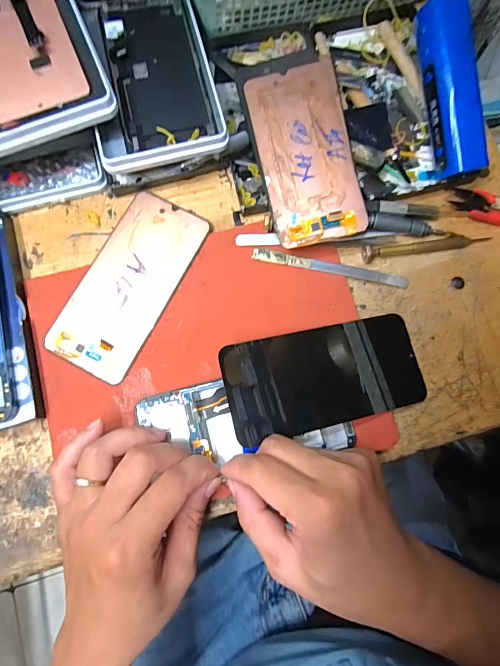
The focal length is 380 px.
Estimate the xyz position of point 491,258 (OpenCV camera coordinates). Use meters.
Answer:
(0.199, -0.062, 0.313)

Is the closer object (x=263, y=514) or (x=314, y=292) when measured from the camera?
(x=263, y=514)

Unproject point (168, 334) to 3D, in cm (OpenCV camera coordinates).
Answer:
(-6.4, 0.1, 30.0)

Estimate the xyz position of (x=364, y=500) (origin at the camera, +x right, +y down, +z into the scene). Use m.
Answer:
(0.065, 0.095, 0.216)

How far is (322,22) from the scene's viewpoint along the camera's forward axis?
0.34 m

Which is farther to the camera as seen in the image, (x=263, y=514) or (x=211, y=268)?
(x=211, y=268)

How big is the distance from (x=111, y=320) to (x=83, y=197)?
11.5 centimetres

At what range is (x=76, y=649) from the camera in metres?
0.23

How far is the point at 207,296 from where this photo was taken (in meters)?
0.31

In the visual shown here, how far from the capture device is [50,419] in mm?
287

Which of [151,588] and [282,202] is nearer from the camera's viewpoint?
[151,588]

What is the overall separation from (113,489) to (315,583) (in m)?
0.13

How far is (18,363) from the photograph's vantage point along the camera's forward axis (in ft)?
0.97

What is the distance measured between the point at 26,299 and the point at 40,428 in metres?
0.10

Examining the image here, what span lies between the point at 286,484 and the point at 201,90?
0.30 m

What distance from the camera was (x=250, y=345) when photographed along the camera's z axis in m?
0.95

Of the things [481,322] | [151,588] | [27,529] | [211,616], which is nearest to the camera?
[151,588]

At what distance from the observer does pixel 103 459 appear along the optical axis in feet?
0.79

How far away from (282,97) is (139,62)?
11.9cm

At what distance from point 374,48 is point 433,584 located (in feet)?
1.41

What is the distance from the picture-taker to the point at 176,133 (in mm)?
296

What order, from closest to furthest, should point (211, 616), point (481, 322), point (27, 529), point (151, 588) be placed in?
point (151, 588) → point (27, 529) → point (481, 322) → point (211, 616)

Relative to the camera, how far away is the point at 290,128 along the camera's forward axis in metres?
0.30
